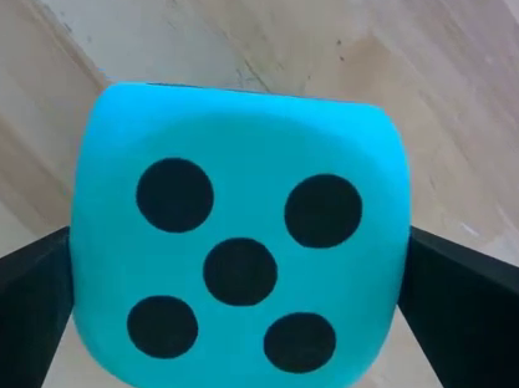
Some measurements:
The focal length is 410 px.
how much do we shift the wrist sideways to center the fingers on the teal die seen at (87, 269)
38 millimeters left or so.
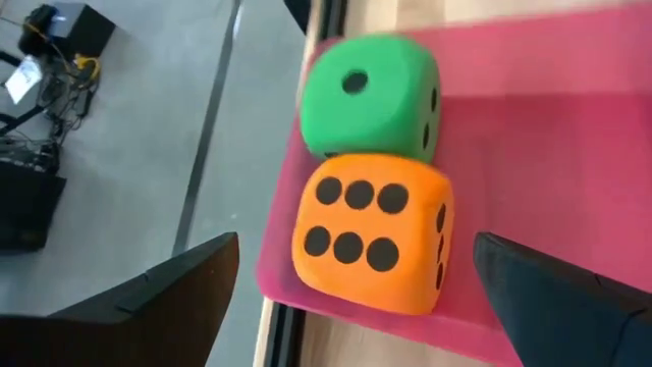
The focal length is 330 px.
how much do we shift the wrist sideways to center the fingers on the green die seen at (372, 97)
15 millimeters right or so.
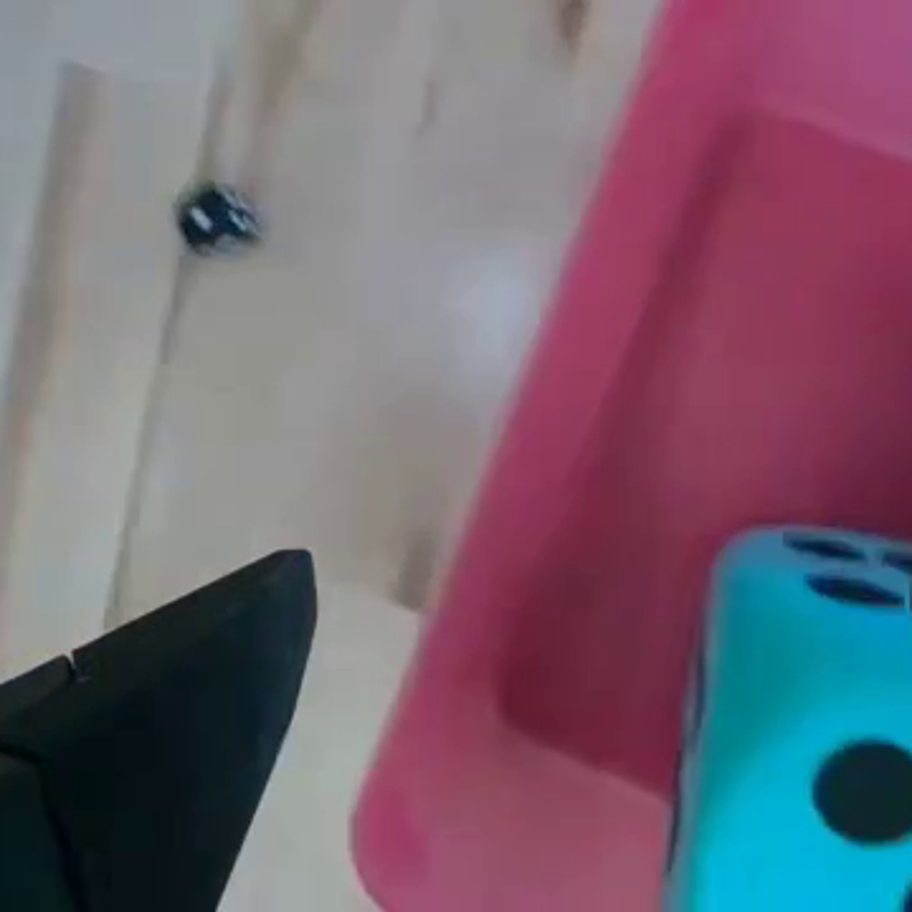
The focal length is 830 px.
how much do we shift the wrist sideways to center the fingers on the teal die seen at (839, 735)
31 millimeters right or so.
